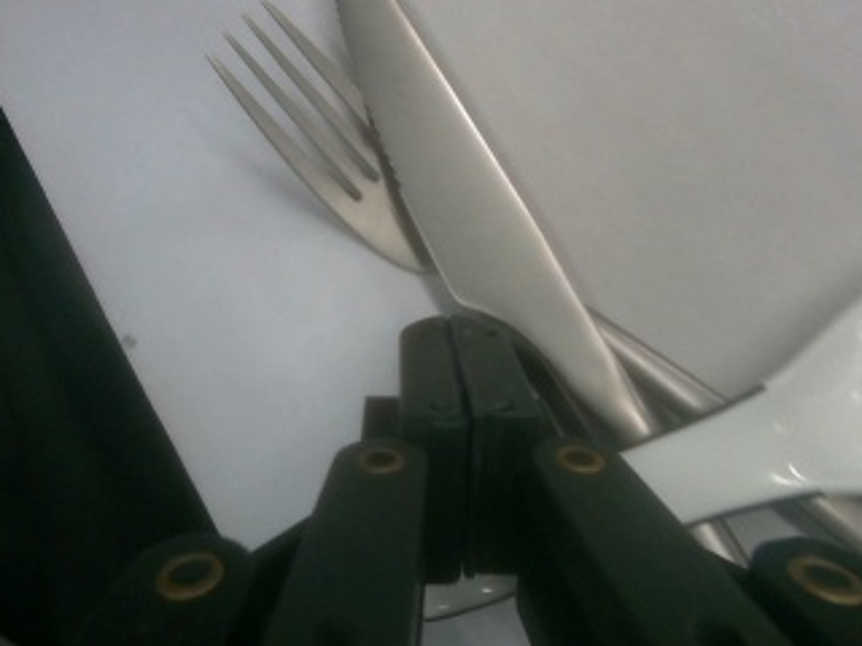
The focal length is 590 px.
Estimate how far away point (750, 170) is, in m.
0.125
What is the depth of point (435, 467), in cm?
7.5
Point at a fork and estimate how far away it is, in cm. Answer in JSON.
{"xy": [346, 178], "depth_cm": 13.1}
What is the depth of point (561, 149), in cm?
13.0
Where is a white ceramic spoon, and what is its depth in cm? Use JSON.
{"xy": [849, 426], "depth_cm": 8.5}
